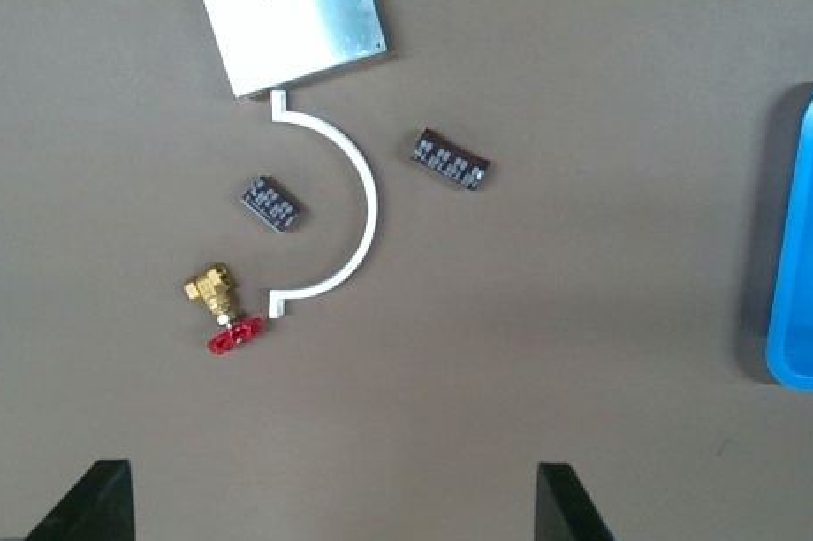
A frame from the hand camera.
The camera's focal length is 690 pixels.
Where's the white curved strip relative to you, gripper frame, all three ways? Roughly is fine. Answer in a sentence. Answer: Seen from the gripper's frame, the fingertips reach the white curved strip by moving 7 cm to the left, 13 cm up and 42 cm forward.
